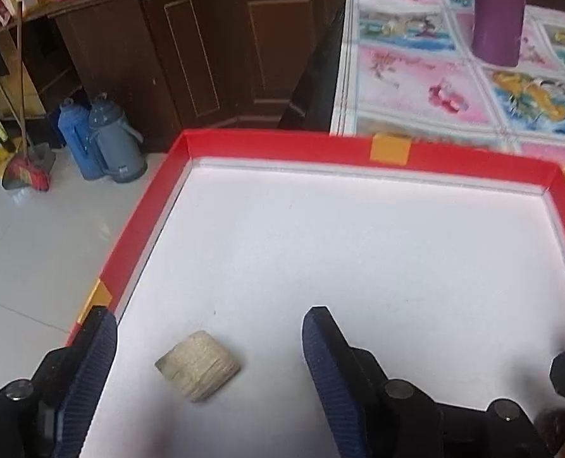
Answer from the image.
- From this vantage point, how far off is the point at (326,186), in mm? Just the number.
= 243
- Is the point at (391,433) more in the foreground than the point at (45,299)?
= yes
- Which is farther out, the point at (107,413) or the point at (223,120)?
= point at (223,120)
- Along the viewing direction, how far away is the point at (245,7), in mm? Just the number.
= 1216
